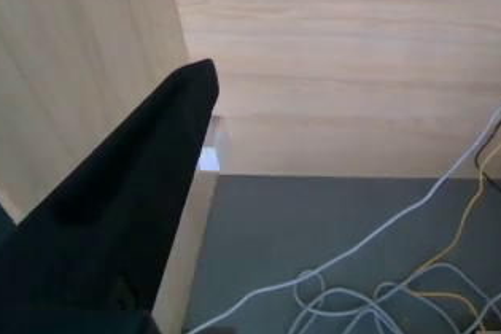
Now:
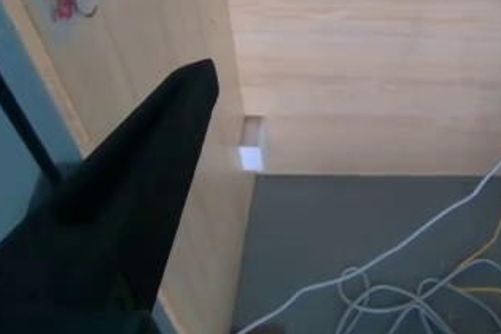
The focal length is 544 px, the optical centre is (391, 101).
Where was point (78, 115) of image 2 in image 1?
out of view
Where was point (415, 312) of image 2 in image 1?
[370, 316]
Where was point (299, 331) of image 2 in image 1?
out of view
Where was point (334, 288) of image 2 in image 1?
[289, 291]
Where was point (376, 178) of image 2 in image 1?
[339, 180]
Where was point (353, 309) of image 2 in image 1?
[307, 312]
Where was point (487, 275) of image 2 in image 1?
[446, 280]
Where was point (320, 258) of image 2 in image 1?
[278, 259]
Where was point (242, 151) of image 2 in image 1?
hidden
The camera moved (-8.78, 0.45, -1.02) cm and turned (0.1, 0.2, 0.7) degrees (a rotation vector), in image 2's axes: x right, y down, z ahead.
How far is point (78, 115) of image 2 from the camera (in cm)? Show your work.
Match in image 1: out of view, so can't triangulate
Depth ≈ 37.6 cm
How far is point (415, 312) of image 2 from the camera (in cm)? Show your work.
Match in image 1: (370, 316)
Lens distortion: small
With the camera's turn undone = (370, 316) rotated by (-0.1, -0.2, -0.7) degrees = (371, 317)
Disparity in x = 371 - 415 = -44 px
Pixels from centre = 371 - 391 = -20 px
Depth = (focal length · move right - pixels from centre · move ahead) / disparity = (544 · (-8.78) - (-20) · (-1.02)) / (-44) = (-4776.32 - 20.4) / (-44) = -4796.72 / (-44) = 109.0 cm
